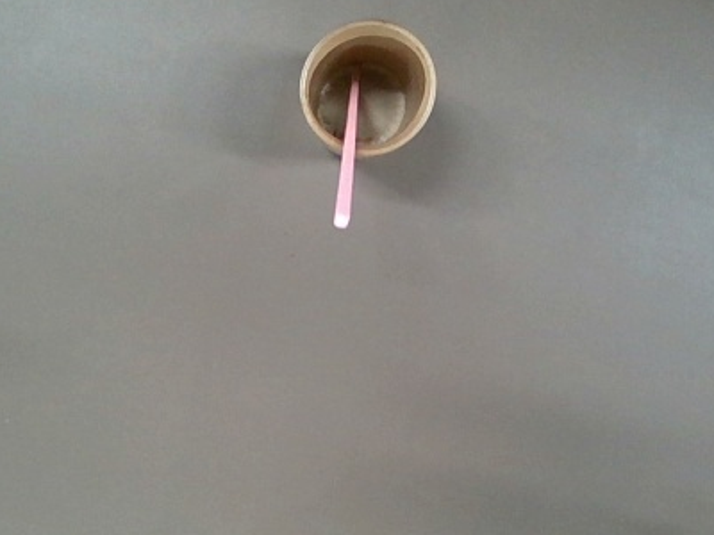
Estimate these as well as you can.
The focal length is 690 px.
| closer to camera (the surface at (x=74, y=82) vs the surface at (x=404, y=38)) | The surface at (x=404, y=38). |
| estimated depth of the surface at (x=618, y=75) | 56.0 cm. |
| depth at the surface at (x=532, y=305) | 58.1 cm. |
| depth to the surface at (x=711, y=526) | 61.2 cm. |
